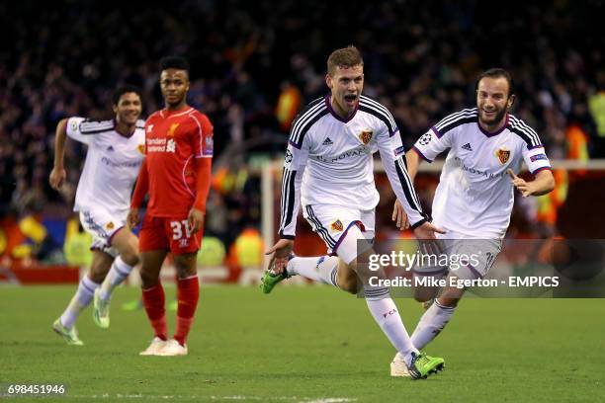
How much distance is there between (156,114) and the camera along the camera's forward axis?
19484 millimetres

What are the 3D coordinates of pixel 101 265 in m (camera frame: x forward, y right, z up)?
(22.28, -1.85, -0.59)

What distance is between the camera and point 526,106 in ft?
150

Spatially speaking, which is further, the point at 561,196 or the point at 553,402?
the point at 561,196

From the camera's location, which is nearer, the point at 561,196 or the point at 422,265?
the point at 422,265

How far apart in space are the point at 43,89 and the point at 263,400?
118 ft

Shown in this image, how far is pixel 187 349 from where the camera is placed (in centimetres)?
2041

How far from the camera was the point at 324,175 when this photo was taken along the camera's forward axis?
17078 millimetres

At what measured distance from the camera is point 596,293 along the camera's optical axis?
35031 mm

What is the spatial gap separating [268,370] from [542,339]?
6.15 m

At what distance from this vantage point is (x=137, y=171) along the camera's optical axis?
2280cm

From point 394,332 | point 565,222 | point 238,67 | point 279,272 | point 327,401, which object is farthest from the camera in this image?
point 238,67

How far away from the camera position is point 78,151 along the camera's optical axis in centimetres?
4450

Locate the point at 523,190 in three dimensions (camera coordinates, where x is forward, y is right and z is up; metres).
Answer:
(15.37, 1.40, 0.07)

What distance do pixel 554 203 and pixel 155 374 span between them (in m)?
24.3

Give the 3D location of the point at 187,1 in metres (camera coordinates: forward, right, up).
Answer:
(55.81, -2.65, 4.60)

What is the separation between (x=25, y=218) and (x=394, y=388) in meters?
27.0

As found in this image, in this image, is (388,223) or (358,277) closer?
(358,277)

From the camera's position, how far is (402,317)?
2809 cm

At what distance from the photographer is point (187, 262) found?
19531mm

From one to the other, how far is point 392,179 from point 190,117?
312 cm

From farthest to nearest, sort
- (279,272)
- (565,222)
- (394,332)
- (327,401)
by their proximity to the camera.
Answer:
(565,222) > (279,272) > (394,332) > (327,401)

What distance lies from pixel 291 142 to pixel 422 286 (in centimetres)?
213
